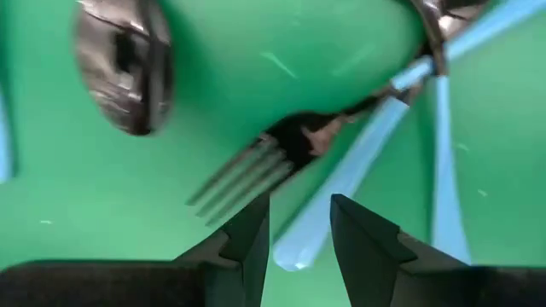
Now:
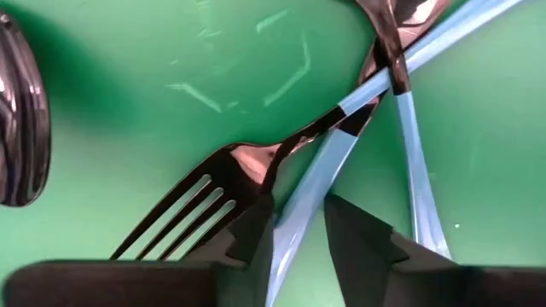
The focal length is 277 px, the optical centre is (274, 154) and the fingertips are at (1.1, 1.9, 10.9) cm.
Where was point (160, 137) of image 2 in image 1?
[245, 99]
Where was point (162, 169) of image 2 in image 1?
[241, 126]
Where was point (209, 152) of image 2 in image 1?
[280, 115]
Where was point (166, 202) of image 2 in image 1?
[237, 158]
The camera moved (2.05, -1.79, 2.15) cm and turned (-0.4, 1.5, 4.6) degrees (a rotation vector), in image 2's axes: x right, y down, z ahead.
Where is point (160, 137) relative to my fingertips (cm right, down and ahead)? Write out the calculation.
In image 1: (245, 99)
Lens distortion: small
Without the rotation = (245, 99) rotated by (0.4, -1.5, -4.6) degrees = (233, 100)
Disparity in x = 233 - 160 = 73 px
Pixels from centre = 233 - 274 = -41 px
Depth = (focal length * move right - pixels from centre * move ahead) / disparity = (277 * 2.05 - (-41) * 2.15) / 73 = (567.85 - (-88.15)) / 73 = 656 / 73 = 9.0 cm
Right of the camera = (x - centre x) * depth / focal length = (160 - 274) * 9.0 / 277 = -3.7 cm
Down from the camera = (y - centre y) * depth / focal length = (137 - 154) * 9.0 / 277 = -0.6 cm
From the fingertips = (right, down, depth) - fingertips = (-3.7, -0.6, 9.0) - (1.1, 1.9, 10.9) = (-4.8, -2.5, -1.9) cm
Between the fingers? no
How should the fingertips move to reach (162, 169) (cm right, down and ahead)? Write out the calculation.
In image 1: (241, 126)
Lens distortion: small
Without the rotation = (241, 126) rotated by (0.4, -1.5, -4.6) degrees = (231, 127)
Disparity in x = 231 - 162 = 69 px
Pixels from centre = 231 - 274 = -43 px
Depth = (focal length * move right - pixels from centre * move ahead) / disparity = (277 * 2.05 - (-43) * 2.15) / 69 = (567.85 - (-92.45)) / 69 = 660.3 / 69 = 9.6 cm
Right of the camera = (x - centre x) * depth / focal length = (162 - 274) * 9.6 / 277 = -3.9 cm
Down from the camera = (y - centre y) * depth / focal length = (169 - 154) * 9.6 / 277 = 0.5 cm
From the fingertips = (right, down, depth) - fingertips = (-3.9, 0.5, 9.6) - (1.1, 1.9, 10.9) = (-5.0, -1.4, -1.3) cm
Between the fingers? maybe
